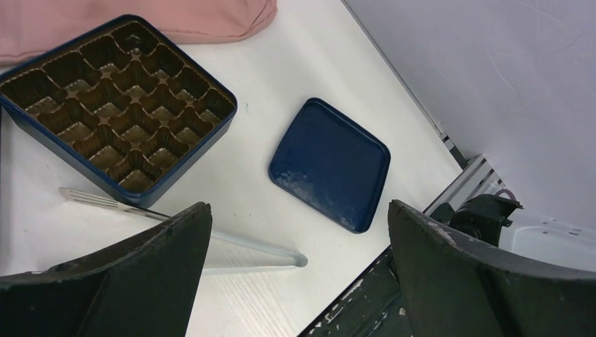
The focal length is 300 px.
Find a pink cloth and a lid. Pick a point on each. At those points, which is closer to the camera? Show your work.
Pink cloth: at (40, 22), depth ≈ 35.1 cm
Lid: at (329, 161), depth ≈ 50.1 cm
Compare the depths: 35.1 < 50.1
Closer to the camera: pink cloth
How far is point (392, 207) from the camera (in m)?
0.144
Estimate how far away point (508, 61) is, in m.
0.585
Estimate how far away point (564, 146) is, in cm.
58.2
